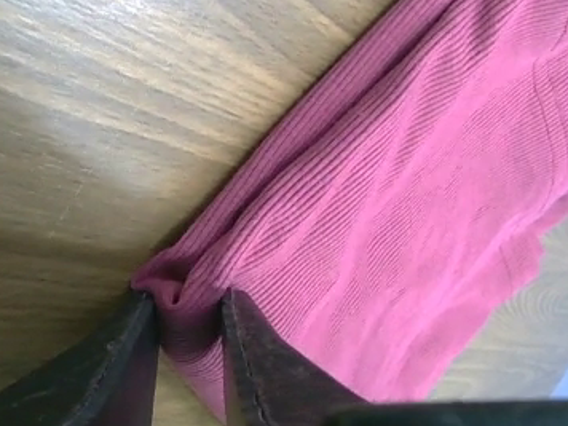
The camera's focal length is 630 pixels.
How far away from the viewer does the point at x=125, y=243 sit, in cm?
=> 13.4 centimetres
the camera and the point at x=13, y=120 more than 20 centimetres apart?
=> no
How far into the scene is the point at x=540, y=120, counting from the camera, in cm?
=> 22.9 centimetres
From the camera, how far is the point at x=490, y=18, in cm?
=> 17.0 centimetres
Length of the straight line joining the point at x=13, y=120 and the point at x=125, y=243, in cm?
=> 4.1 centimetres
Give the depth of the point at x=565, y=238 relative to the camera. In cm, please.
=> 42.3 centimetres
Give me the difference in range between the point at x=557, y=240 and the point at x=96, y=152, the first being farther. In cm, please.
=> 29.4 centimetres
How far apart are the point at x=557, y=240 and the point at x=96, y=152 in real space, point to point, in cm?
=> 36.0 centimetres
